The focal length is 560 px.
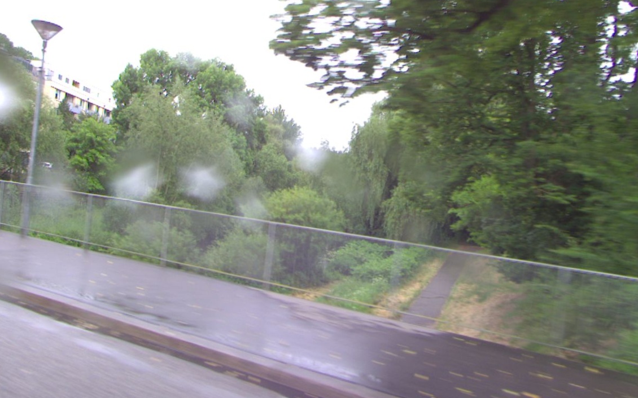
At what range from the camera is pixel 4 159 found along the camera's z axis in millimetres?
49149

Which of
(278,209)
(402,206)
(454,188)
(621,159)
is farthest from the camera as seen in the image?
(402,206)

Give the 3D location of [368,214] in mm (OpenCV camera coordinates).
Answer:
(4756, 1470, 55241)

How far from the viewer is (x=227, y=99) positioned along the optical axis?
74829 mm

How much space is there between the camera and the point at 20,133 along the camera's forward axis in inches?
1869

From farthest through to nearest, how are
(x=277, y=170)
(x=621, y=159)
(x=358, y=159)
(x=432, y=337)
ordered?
(x=277, y=170), (x=358, y=159), (x=432, y=337), (x=621, y=159)

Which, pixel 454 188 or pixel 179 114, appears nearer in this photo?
pixel 454 188

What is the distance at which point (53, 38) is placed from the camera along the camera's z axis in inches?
454

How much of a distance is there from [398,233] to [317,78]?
43641 millimetres

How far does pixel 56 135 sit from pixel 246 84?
3349 cm

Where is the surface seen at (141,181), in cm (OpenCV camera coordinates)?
(-1717, -160, 5271)

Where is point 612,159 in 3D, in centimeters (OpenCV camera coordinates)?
(539, -70, 1079)

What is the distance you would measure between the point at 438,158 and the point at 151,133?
3656 cm

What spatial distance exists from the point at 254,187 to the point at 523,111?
147 feet

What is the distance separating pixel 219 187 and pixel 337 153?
12.6 meters

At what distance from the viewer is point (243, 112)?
79.3 m

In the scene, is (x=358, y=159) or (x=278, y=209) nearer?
(x=278, y=209)

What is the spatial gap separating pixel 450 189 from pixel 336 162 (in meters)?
35.1

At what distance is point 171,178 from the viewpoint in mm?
48151

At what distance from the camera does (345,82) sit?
9.23 meters

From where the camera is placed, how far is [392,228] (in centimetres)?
5180

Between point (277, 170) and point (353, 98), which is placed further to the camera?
point (277, 170)

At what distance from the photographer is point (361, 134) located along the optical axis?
5560 centimetres
